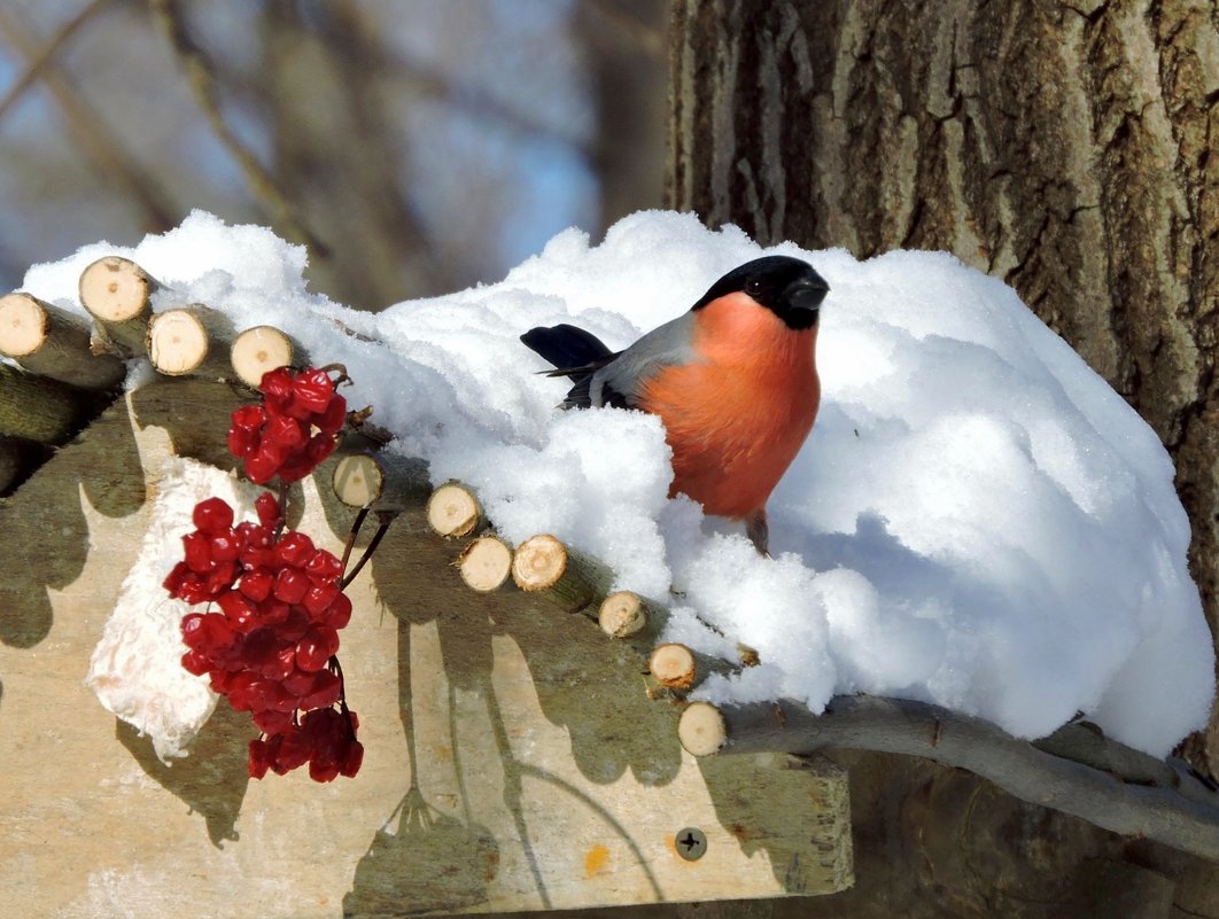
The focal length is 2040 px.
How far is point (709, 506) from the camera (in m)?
0.700
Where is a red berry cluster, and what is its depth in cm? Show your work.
Pixel: (270, 637)
Opposite edges: (216, 497), (326, 780)
Apparent span = sqrt((326 - 216)**2 + (780 - 497)**2) = 304 px
Actual span ~ 9.0 cm
Depth = focal length * actual span / apparent span = 2040 * 9.0 / 304 = 60.4 cm
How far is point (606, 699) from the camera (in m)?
0.689
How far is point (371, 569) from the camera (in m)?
0.687
